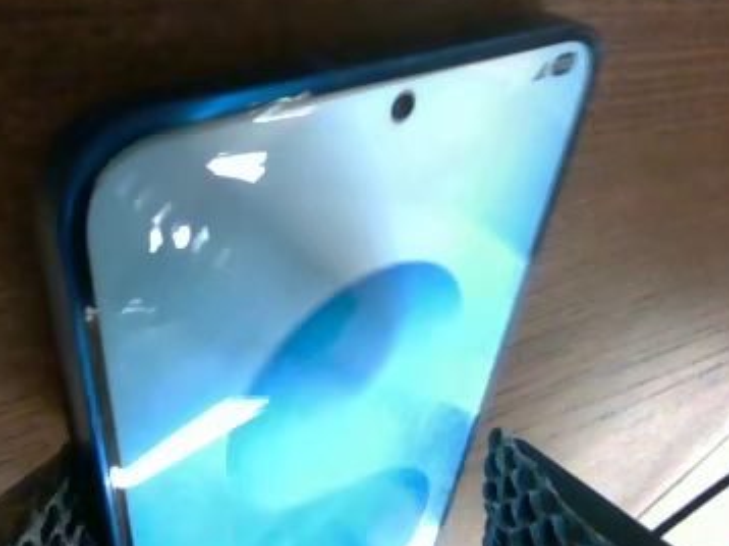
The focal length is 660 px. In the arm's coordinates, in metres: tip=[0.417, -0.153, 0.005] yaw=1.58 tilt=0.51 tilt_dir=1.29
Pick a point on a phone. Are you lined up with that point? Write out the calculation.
Phone: pixel (290, 221)
Going straight down, the gripper lands at: (285, 458)
Error right in the picture ≈ 0.000 m
Error up in the picture ≈ 0.042 m
Picture right, in the arm's axes = (cos(yaw), sin(yaw)) = (cos(1.58), sin(1.58)) = (-0.009, 1.000)
Picture up, in the arm's axes = (-sin(yaw), cos(yaw)) = (-1.000, -0.009)
Move = error right × picture right + error up × picture up = 0.000 × (-0.009, 1.000) + 0.042 × (-1.000, -0.009) = (-0.042, 0.000) m
Goal = tip + move = (0.417, -0.153) + (-0.042, 0.000) = (0.375, -0.153) m
Distance to move = √((-0.042)² + 0.000²) = 0.042 m
Lined up (within 0.02 m)? 0.042 ≥ 0.02, so no
